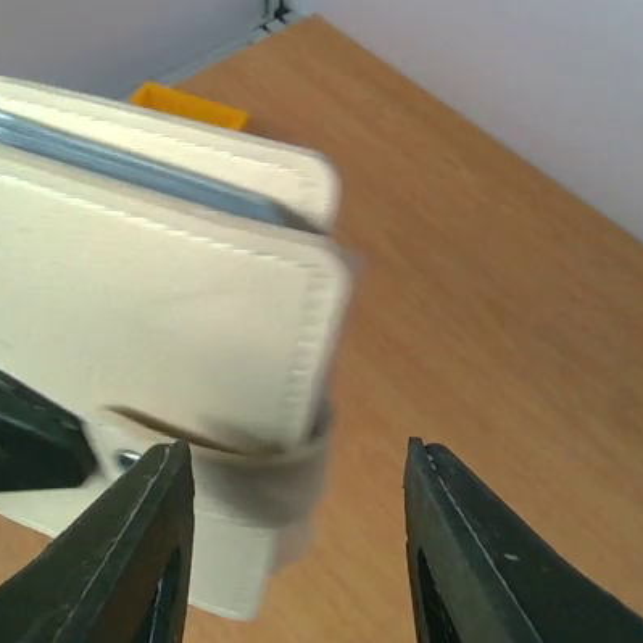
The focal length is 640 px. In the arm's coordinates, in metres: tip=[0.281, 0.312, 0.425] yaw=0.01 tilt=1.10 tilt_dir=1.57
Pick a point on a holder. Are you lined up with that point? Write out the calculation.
Holder: pixel (105, 306)
Where the gripper would land, going straight down: (295, 499)
Gap right in the picture ≈ -0.030 m
Gap up in the picture ≈ 0.020 m
Picture right, in the arm's axes = (cos(yaw), sin(yaw)) = (cos(0.01), sin(0.01)) = (1.000, 0.010)
Picture up, in the arm's axes = (-sin(yaw), cos(yaw)) = (-0.010, 1.000)
Move = gap right × picture right + gap up × picture up = -0.030 × (1.000, 0.010) + 0.020 × (-0.010, 1.000) = (-0.030, 0.020) m
New position = tip + move = (0.281, 0.312) + (-0.030, 0.020) = (0.251, 0.332) m
Distance to move = √((-0.030)² + 0.020²) = 0.036 m
Lined up (within 0.02 m)? 0.036 ≥ 0.02, so no
